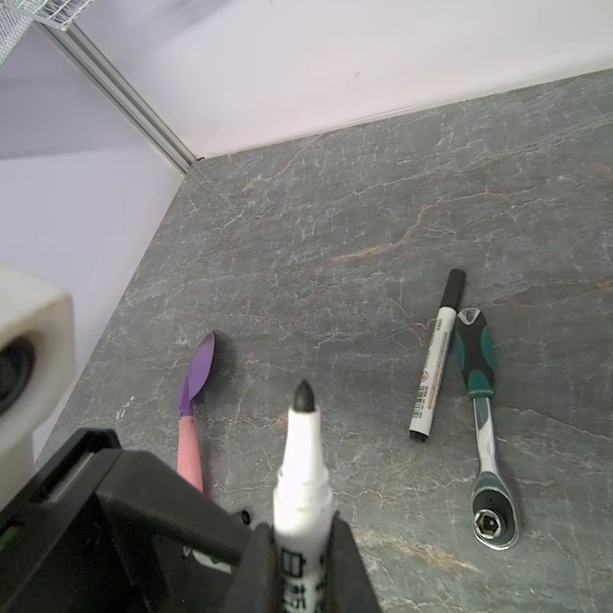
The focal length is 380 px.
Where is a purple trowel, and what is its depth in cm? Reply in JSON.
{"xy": [203, 357], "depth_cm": 43.0}
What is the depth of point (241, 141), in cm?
63.7
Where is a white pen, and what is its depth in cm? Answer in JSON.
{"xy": [301, 493], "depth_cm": 8.4}
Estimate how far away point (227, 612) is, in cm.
6.8
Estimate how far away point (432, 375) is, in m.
0.293
